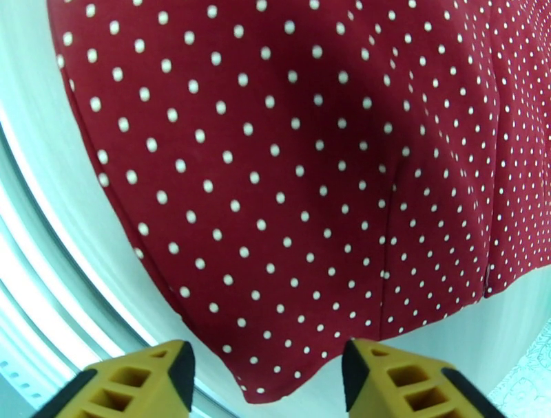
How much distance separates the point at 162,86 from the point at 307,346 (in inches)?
5.48

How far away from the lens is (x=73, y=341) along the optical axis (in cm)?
11.1

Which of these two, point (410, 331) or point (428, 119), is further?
point (410, 331)

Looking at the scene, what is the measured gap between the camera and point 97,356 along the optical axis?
117mm

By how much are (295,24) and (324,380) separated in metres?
0.190

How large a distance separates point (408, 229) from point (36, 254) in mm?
180

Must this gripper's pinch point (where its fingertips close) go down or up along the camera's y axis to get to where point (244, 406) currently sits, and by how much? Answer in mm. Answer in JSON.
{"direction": "down", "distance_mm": 74}

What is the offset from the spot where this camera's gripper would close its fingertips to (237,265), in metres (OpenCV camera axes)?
(-0.017, -0.027, 0.029)

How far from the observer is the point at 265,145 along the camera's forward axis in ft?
0.355

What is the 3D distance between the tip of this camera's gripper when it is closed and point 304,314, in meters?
0.046

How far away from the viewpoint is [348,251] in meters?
0.130

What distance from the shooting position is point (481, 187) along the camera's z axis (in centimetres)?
13.9

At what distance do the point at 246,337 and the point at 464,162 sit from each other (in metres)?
0.147

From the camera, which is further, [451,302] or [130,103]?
[451,302]

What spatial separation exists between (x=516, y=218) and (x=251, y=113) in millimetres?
200

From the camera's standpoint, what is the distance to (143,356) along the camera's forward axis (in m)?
0.073

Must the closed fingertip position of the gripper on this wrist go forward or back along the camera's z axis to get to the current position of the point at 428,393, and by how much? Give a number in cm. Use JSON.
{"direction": "back", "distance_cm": 3.4}

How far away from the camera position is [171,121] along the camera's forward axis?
0.097 m

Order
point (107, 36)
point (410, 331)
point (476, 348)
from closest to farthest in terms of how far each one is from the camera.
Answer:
point (107, 36) → point (410, 331) → point (476, 348)

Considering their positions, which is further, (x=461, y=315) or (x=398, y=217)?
(x=461, y=315)

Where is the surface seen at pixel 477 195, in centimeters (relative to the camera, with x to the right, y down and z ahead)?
(12.3, -1.0, 14.0)

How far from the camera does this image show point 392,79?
10.6cm

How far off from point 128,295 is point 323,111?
0.113 meters

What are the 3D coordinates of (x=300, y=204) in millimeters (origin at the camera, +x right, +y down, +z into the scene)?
(11, -3, 118)

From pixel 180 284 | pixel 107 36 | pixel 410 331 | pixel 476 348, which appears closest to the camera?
pixel 107 36

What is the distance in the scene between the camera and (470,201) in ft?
0.441

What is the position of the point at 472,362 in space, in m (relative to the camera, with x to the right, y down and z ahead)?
(0.221, 0.166, 0.221)
